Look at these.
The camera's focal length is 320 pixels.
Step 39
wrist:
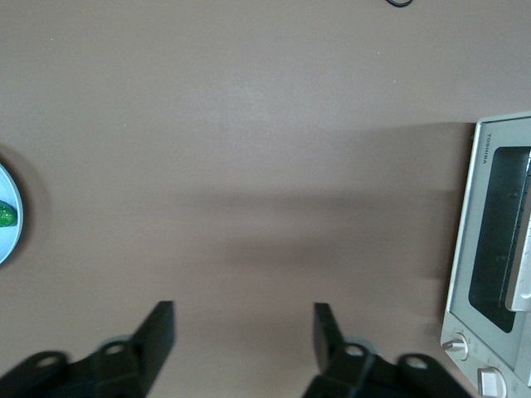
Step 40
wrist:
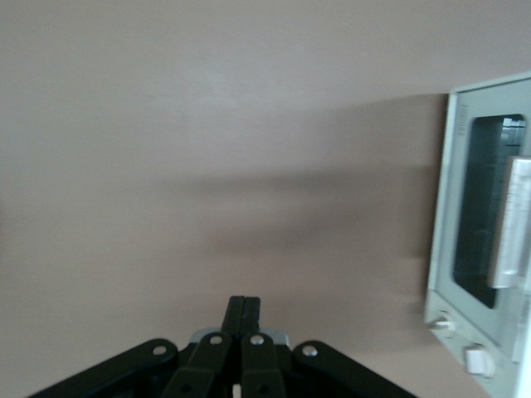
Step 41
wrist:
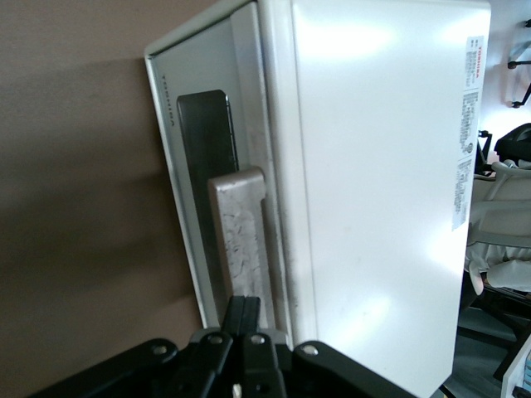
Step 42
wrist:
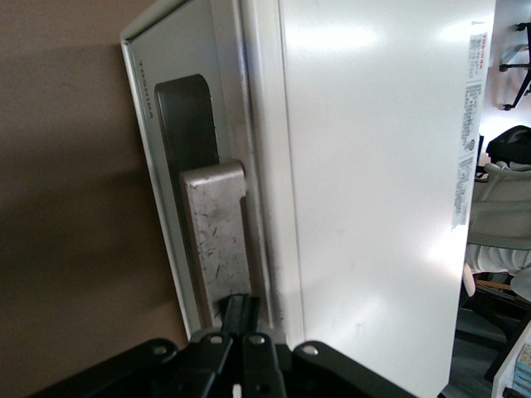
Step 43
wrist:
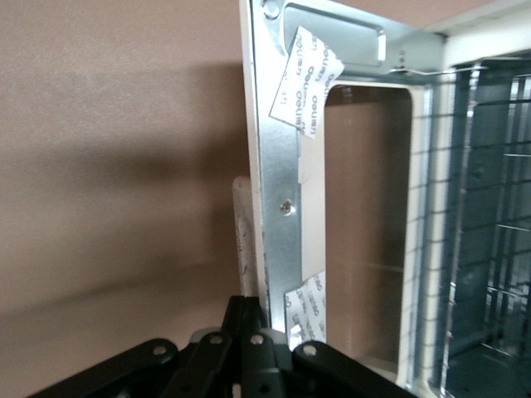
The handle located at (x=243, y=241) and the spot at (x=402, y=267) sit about 14.5 cm from each other.
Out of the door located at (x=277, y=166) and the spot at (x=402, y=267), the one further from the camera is the spot at (x=402, y=267).
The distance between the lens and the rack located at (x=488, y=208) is 24.0 cm.
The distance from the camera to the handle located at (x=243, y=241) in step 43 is 15.1 cm.
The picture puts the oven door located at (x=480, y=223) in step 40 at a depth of 39.9 cm.
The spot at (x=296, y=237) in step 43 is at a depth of 13.7 cm.
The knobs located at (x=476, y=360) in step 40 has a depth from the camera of 37.5 cm.
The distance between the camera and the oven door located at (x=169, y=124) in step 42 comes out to 23.0 cm.
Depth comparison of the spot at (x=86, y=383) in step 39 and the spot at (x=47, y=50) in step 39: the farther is the spot at (x=47, y=50) in step 39.
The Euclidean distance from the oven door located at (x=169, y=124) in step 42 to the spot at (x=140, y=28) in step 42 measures 6.3 cm.
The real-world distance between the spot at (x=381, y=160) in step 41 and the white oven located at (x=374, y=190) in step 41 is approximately 1.8 cm.
